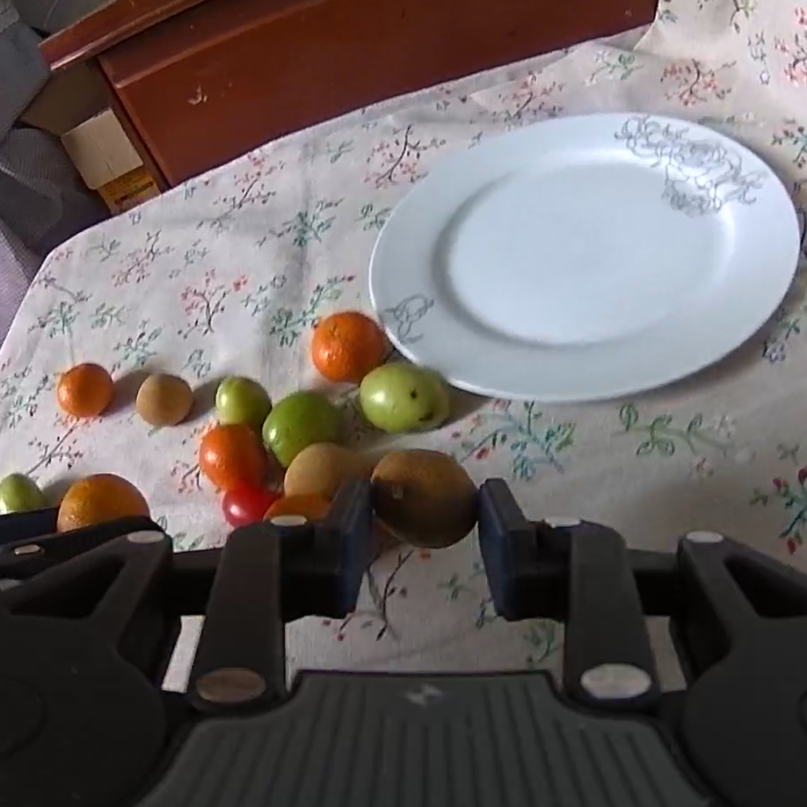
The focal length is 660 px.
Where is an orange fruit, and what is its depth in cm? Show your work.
Pixel: (350, 345)
Endpoints: (317, 370), (374, 320)
Size in pixels = √((374 − 317)² + (370 − 320)²) = 76 px
Physical size ≈ 3.3 cm
Distance = focal length × physical size / size in pixels = 660 × 3.3 / 76 = 28.7 cm
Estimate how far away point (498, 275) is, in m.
0.308
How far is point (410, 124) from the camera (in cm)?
42.8
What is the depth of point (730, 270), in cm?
25.9
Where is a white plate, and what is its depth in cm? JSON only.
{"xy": [604, 253], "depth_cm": 29.7}
